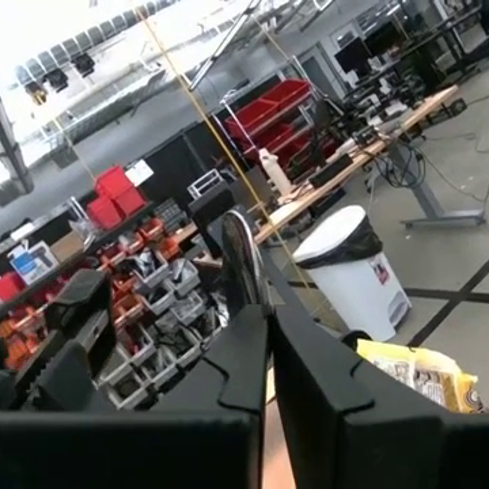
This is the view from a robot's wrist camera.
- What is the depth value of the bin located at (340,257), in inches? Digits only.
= 80.5
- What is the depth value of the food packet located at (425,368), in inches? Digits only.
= 14.7
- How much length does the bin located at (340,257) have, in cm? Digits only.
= 61.9
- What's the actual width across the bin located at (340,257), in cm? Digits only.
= 34.7
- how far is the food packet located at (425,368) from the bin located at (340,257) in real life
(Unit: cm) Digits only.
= 171.3
